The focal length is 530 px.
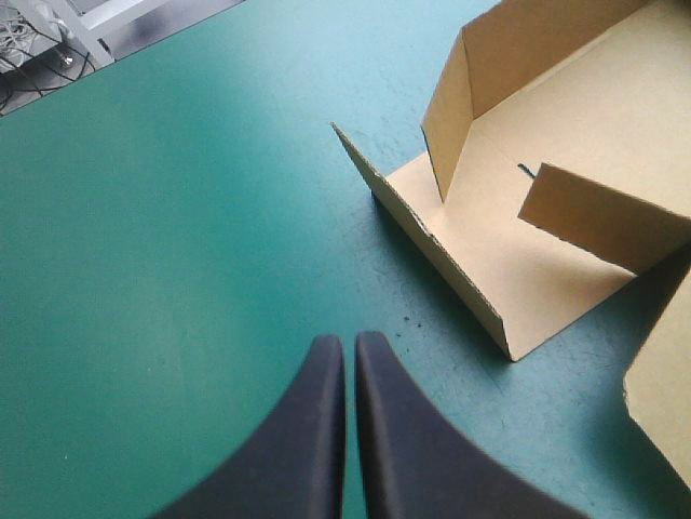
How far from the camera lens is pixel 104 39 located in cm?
190.0

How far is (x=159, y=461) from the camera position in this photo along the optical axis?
0.394m

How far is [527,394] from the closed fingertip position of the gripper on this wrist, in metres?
0.278

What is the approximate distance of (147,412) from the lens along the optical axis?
414mm

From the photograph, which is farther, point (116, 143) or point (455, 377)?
point (116, 143)

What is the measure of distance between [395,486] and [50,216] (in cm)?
55.7

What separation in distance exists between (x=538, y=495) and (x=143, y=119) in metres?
0.577

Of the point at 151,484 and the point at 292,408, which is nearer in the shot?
the point at 292,408

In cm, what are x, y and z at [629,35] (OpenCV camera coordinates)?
(24.9, -17.1, 46.6)

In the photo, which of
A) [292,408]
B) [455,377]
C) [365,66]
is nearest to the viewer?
[292,408]

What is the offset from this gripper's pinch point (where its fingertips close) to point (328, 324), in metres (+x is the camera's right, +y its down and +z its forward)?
(-0.011, 0.040, 0.293)

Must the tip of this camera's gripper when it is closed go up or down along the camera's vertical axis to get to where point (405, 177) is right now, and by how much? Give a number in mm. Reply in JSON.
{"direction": "up", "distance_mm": 79}

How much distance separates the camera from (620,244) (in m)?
0.348

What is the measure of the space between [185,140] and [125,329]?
19.6 cm

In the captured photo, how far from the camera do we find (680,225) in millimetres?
303

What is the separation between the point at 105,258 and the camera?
1.619ft

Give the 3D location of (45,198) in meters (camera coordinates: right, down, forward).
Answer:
(-0.299, -0.035, 0.547)

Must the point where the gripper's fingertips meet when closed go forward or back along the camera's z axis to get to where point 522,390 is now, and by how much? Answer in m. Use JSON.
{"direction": "forward", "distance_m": 0.240}

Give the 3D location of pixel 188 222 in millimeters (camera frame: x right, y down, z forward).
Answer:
(-140, -10, 490)

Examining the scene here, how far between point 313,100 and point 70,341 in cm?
30.8

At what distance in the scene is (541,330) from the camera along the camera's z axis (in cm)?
37.2

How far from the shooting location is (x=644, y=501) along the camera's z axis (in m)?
0.315

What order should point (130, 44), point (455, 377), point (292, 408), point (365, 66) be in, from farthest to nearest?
point (130, 44), point (365, 66), point (455, 377), point (292, 408)

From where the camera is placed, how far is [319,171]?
48.1 cm

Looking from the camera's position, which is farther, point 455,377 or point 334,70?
point 334,70

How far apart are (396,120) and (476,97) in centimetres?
7.5

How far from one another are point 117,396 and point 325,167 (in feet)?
0.838
